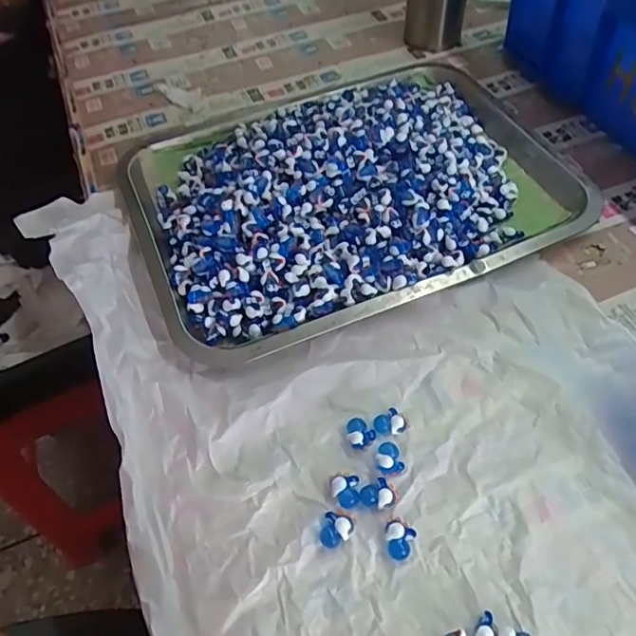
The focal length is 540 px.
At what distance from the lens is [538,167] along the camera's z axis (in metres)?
0.467

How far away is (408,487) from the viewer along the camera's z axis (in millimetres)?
318

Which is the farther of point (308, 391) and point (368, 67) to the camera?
point (368, 67)

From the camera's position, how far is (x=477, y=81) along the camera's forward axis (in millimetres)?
552

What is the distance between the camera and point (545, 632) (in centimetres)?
27.0

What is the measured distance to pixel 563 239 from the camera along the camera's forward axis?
0.415 meters

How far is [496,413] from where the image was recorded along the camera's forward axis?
34.1cm

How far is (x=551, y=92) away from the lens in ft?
1.763

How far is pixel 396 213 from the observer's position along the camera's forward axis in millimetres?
405

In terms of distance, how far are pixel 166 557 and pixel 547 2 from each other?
0.561m

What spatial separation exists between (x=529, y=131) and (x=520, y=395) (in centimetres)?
28.1

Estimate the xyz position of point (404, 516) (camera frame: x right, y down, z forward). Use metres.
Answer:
(0.050, 0.114, 0.308)

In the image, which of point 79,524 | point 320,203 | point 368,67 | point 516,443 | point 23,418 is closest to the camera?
point 516,443

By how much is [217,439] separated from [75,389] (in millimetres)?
378

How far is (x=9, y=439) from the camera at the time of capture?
68.5 centimetres

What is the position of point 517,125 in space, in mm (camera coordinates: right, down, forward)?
(189, -182, 507)

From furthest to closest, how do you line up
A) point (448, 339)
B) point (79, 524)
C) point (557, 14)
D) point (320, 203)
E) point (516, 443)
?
point (79, 524)
point (557, 14)
point (320, 203)
point (448, 339)
point (516, 443)

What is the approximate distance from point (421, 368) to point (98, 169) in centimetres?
37.5

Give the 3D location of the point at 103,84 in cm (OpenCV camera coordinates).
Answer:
(-24.4, -26.6, 61.1)

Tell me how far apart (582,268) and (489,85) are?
24.6cm

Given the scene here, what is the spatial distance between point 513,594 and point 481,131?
379 mm

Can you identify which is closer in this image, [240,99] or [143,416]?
[143,416]
